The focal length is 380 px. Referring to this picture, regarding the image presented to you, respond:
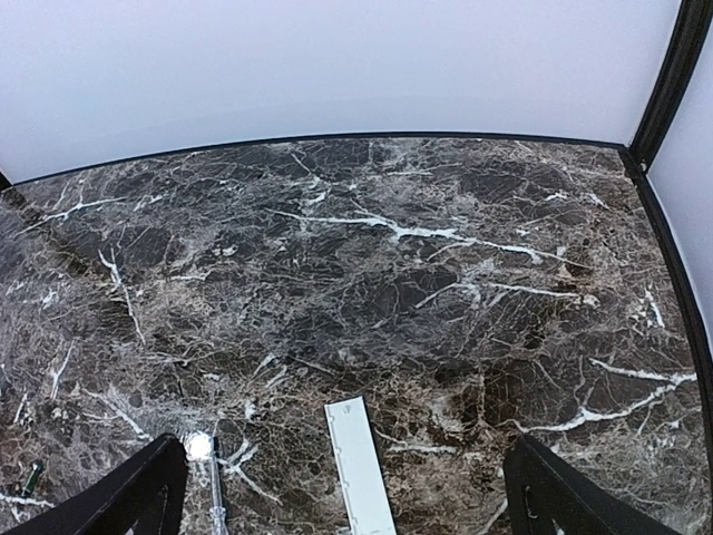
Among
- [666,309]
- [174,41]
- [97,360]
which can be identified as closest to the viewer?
[666,309]

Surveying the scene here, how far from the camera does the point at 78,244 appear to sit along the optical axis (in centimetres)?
42.5

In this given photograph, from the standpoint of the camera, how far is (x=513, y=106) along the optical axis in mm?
407

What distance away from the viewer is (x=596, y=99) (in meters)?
0.373

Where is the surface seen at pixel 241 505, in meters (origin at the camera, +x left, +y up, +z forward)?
(0.078, -0.177, 0.241)

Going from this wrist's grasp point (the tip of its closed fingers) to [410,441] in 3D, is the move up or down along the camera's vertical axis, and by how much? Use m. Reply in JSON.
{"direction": "down", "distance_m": 0.073}

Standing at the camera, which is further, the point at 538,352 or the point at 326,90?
the point at 326,90

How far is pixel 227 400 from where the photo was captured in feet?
0.949

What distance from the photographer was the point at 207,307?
34.2 centimetres

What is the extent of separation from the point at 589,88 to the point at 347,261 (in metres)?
0.363

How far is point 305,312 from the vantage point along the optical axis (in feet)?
1.066

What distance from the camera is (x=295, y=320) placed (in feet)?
1.057

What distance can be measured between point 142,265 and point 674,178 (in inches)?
25.80

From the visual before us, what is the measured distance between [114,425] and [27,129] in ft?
1.869

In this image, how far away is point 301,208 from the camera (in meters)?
0.393

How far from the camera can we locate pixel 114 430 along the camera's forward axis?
0.924 feet

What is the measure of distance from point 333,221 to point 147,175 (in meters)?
0.298

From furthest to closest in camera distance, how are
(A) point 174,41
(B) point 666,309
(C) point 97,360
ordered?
(A) point 174,41
(C) point 97,360
(B) point 666,309

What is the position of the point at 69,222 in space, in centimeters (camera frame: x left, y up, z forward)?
(40.5, 6.7, 45.7)

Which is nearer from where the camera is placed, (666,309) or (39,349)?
(666,309)

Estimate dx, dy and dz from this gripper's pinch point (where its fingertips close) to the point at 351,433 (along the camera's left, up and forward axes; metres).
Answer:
(-0.004, -0.068, 0.168)

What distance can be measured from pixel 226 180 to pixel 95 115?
274mm

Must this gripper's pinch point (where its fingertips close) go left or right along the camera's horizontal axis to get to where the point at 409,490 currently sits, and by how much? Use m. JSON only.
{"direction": "right", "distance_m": 0.044}

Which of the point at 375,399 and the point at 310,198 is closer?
the point at 375,399

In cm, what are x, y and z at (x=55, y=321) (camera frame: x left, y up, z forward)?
(34.6, -6.3, 36.0)

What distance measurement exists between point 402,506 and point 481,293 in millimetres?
182

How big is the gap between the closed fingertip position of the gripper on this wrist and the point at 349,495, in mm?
179
